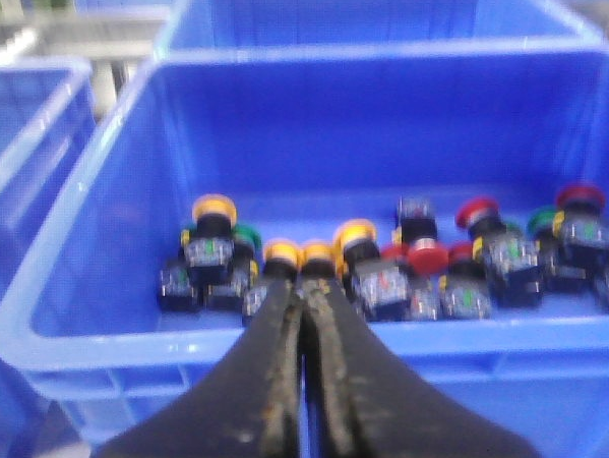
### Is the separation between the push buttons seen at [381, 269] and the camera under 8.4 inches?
no

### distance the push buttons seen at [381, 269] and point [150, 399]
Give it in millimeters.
200 millimeters

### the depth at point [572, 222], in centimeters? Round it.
41 centimeters

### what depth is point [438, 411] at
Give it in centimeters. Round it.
7 centimeters

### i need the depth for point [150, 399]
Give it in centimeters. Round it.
23 centimeters

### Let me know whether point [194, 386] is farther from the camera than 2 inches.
yes

